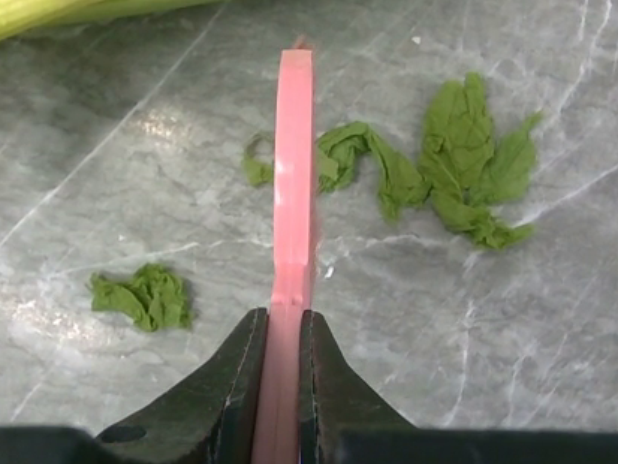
Q1. What's the range from the camera to the spot at pixel x=294, y=331? I need it in cm. Digits only.
A1. 12.6

Q2. Determine the distance from the spot at pixel x=496, y=285 to the spot at pixel x=425, y=172. I need it in cm. Digits only.
A2. 8.3

Q3. Checking: how far is the spot at pixel x=271, y=98 from my camera right now? I need it in cm. Digits only.
A3. 36.4

Q4. How far away from the viewer does the spot at pixel x=86, y=9 sit? I need it in cm. Digits only.
A4. 27.3

Q5. Does the spot at pixel x=425, y=172 lie beyond 60 centimeters of the camera? Reply YES or NO.
A5. NO

Q6. How far from the camera would you say the spot at pixel x=217, y=92 is? I need it in cm. Digits only.
A6. 36.3

Q7. Estimate the true distance between the spot at pixel x=217, y=92 and the spot at pixel x=86, y=9. I need it in cm. Digits only.
A7. 10.3

Q8. If I drew a straight line from the spot at pixel x=114, y=307 to the spot at pixel x=271, y=98, how long would it be? I need it in cm. Digits only.
A8. 15.9

